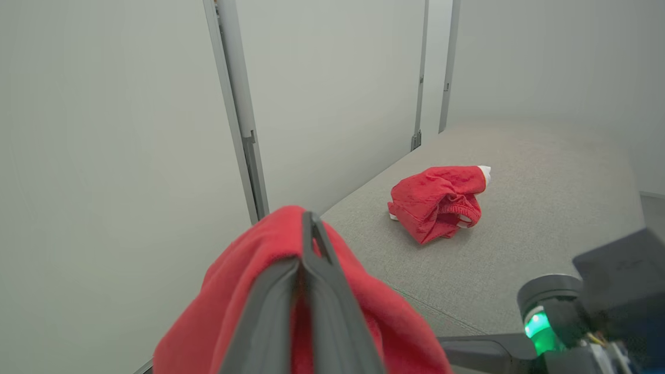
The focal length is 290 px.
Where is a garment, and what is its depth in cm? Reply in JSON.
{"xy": [434, 207], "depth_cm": 44.2}
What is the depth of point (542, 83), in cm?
112.2
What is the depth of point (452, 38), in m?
1.288
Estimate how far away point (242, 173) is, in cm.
74.7
